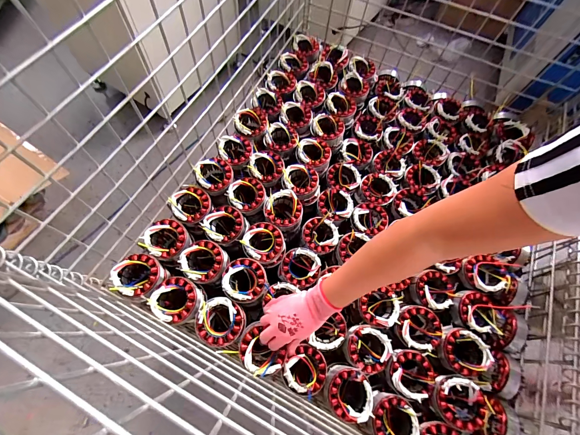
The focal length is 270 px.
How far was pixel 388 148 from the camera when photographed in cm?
75.6

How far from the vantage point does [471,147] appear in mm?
763

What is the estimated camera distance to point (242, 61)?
632 millimetres

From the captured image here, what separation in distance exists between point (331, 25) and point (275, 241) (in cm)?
71.6

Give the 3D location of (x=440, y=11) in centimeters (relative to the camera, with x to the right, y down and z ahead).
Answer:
(37.4, -51.6, 70.6)

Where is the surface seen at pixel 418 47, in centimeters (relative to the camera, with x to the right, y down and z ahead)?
(36.1, -47.9, 79.2)

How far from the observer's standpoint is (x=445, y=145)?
75.4 cm

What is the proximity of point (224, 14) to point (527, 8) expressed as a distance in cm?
67.1

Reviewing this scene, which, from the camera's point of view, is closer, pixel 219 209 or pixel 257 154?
pixel 219 209

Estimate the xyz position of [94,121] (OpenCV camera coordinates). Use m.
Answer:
(-0.863, -0.424, 1.166)

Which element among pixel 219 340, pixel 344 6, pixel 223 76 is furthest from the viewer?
pixel 344 6

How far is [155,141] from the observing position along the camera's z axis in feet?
1.529

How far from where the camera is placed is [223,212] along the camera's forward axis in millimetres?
584

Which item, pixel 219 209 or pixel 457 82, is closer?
pixel 219 209

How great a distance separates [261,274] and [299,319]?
12.9 cm

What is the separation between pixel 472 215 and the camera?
11.02 inches

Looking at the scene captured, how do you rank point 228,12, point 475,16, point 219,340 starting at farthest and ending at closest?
point 475,16 → point 228,12 → point 219,340

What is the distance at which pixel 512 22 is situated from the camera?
2.178 ft

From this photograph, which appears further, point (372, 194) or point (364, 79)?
point (364, 79)

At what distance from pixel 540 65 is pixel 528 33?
0.091 meters

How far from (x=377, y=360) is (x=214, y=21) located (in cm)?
70.7

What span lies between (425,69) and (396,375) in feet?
2.700

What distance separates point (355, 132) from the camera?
76.8 cm
